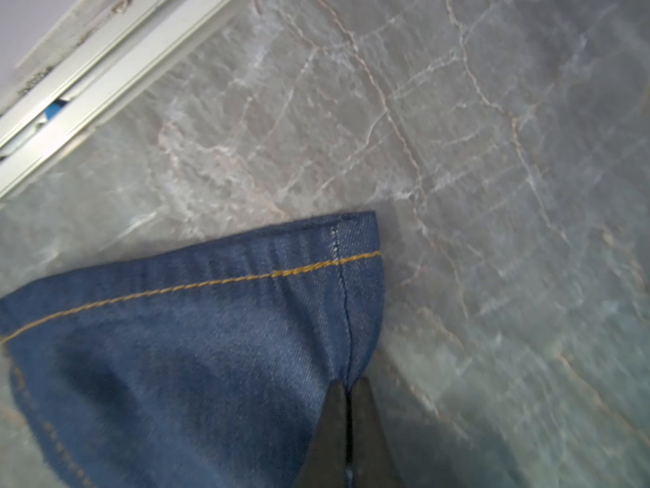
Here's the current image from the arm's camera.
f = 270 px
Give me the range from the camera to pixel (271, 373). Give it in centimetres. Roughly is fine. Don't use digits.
Eleven centimetres

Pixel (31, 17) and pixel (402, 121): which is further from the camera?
Pixel (31, 17)

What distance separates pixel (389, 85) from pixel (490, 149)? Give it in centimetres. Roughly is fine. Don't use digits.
Four centimetres

